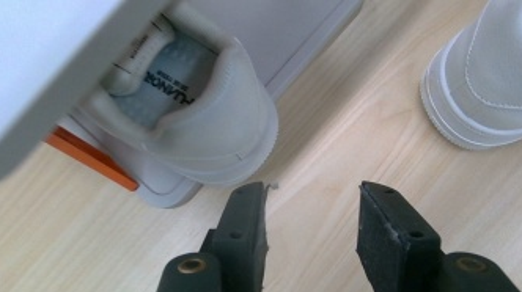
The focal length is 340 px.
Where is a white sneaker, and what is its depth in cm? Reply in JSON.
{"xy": [191, 112], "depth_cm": 15.1}
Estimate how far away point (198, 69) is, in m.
0.212
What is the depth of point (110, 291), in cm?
25.8
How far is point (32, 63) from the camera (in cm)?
9.6
